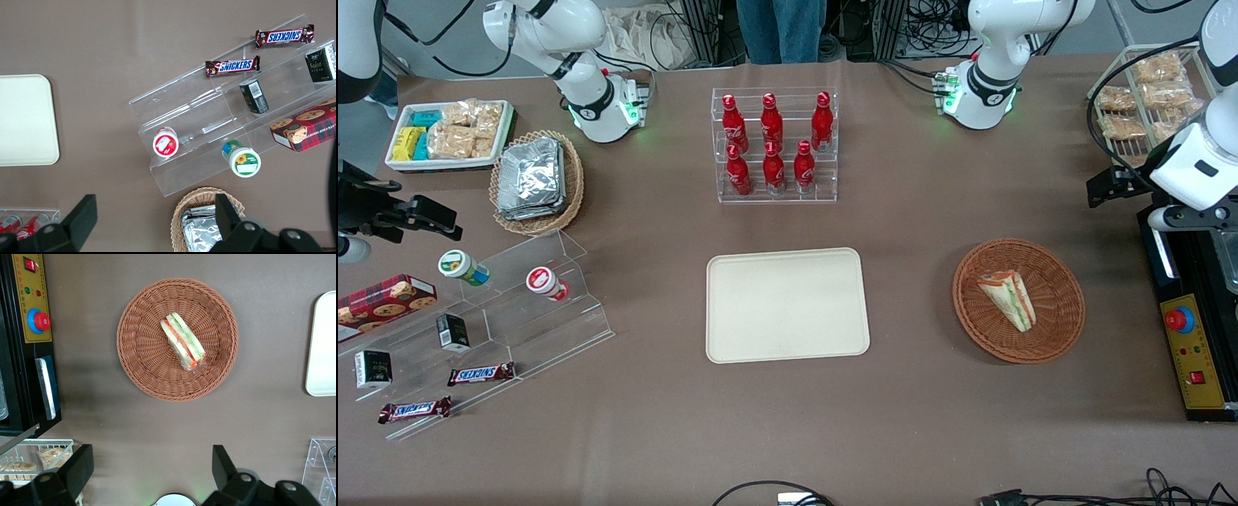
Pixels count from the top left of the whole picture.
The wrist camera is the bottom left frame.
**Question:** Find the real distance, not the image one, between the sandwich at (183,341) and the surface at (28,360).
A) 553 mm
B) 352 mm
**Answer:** B

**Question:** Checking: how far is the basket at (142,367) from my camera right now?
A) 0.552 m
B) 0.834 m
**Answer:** A

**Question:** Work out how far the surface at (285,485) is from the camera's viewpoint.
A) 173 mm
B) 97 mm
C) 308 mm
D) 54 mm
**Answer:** B

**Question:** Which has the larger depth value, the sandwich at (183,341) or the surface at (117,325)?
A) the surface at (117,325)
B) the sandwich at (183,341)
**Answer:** A

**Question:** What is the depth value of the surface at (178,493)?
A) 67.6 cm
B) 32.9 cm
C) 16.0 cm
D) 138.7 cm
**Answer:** A

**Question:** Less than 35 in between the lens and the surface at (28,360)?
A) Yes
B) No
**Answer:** A

